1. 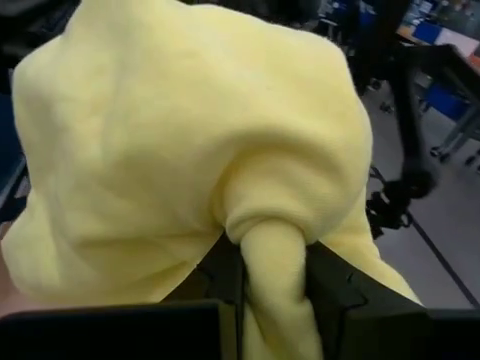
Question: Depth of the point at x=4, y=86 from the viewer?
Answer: 77.8 centimeters, roughly.

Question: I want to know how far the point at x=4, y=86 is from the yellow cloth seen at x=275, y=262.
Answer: 94.4 centimeters or so.

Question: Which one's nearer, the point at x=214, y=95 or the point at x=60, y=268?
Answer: The point at x=214, y=95 is in front.

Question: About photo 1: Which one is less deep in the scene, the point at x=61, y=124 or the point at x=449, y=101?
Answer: That would be the point at x=61, y=124.

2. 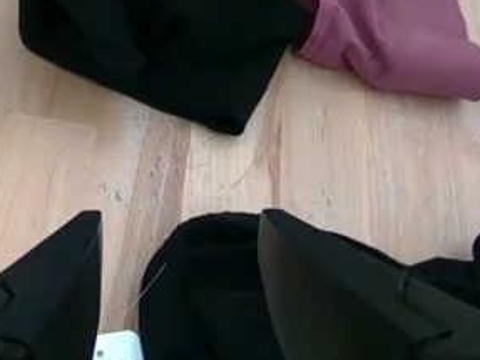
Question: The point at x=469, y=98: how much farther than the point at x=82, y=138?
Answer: By about 5.8 centimeters.

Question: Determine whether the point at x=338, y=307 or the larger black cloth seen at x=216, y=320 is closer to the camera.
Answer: The point at x=338, y=307, I think.

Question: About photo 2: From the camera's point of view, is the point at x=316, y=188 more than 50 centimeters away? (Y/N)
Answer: N

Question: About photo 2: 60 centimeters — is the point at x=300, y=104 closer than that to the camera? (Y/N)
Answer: Y

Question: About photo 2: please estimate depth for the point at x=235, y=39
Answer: Somewhere near 26.8 centimeters.

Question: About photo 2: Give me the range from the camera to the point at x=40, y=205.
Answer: Depth: 24.1 centimeters.

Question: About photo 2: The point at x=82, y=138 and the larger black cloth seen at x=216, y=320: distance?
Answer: I get 11.2 centimeters.

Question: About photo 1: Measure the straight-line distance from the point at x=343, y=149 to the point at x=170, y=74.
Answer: About 5.1 centimeters.

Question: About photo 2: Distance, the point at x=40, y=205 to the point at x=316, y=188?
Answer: That's roughly 13.6 centimeters.

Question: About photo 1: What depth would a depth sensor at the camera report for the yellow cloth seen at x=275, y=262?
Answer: It's roughly 7.9 centimeters from the lens.

